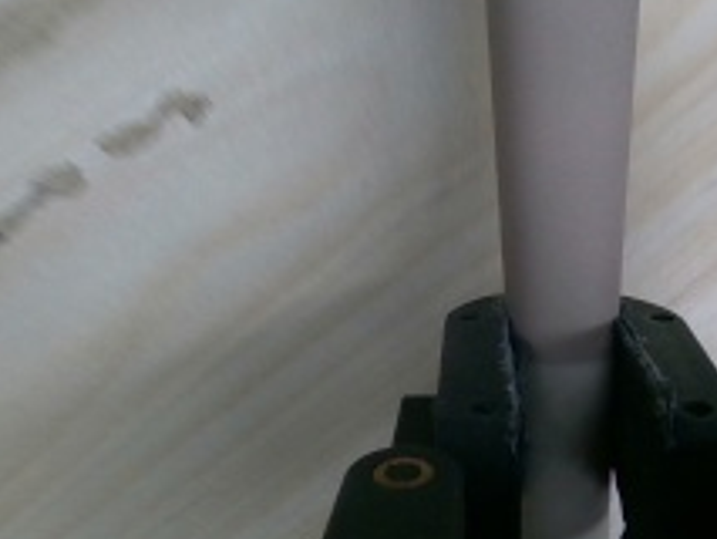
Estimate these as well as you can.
How much distance lies between the pale handle at (560,112) and pixel (281,325), point to point? (in inches) -> 2.6 in
How much distance lies between pixel (361,358) and pixel (654,82), point to point? (in inches) -> 2.7 in
How much distance lies between pixel (419,193) and pixel (607,291), point to point? (in inches) -> 1.9 in
How much distance lies between pixel (351,193) and pixel (220,429), point to point? (in inches) -> 1.8 in
Tell which is farther away: pixel (419,193) or pixel (607,291). -> Pixel (419,193)
Need depth of the pale handle at (560,112) from the camera. (in inches) -> 2.9 in
So how far away from us is pixel (281,325) in this picture? (in inches) -> 4.9 in
Find the distance between pixel (351,193) and the camera. (in inches) -> 4.9 in
